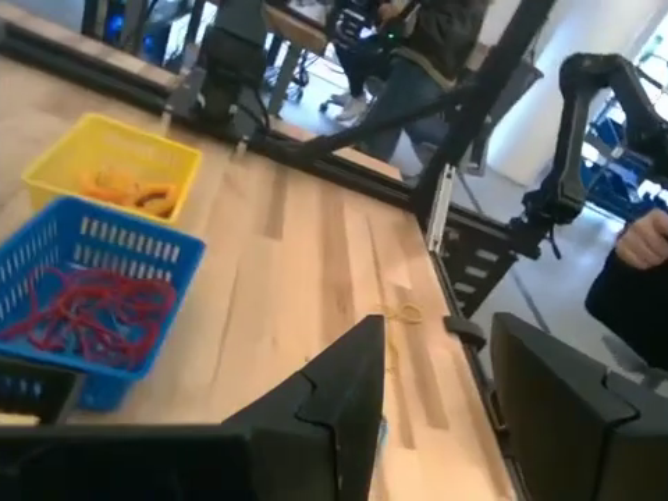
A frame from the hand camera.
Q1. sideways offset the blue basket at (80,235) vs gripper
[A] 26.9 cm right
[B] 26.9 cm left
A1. B

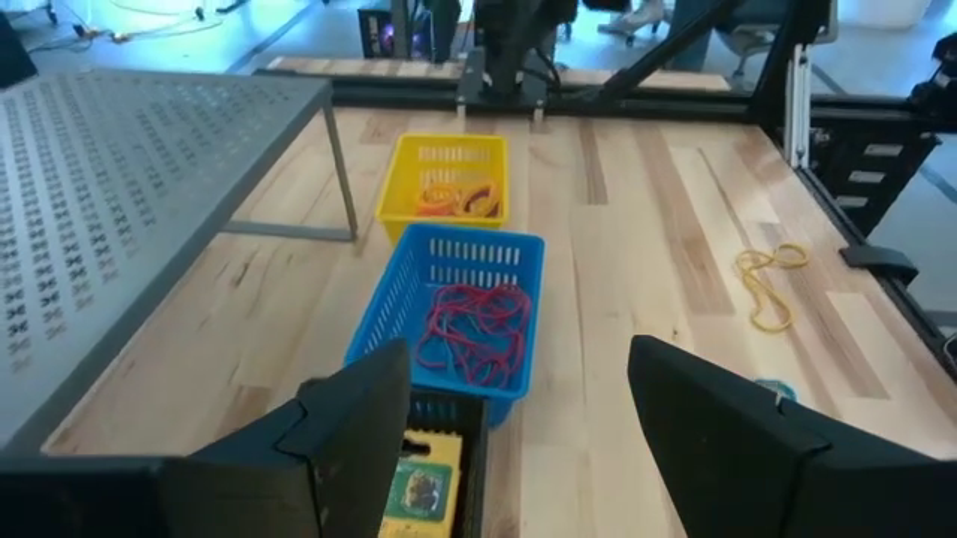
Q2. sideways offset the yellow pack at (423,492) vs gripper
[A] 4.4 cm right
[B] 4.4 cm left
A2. B

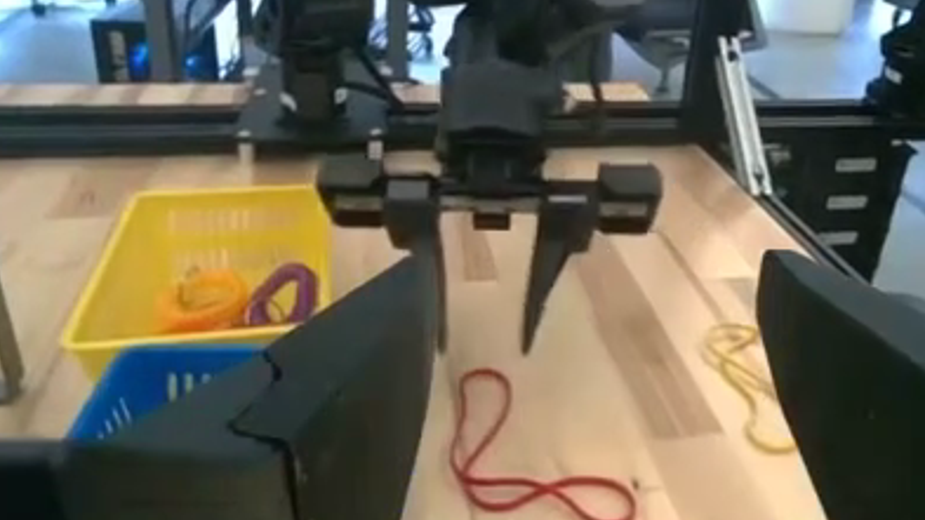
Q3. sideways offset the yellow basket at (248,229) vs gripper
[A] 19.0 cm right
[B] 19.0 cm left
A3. B

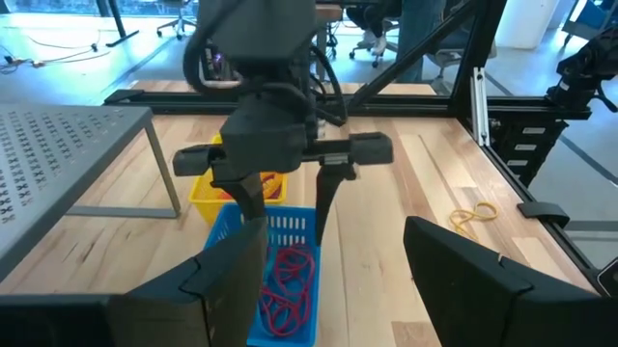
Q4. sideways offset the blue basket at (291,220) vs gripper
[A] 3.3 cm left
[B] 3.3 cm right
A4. A

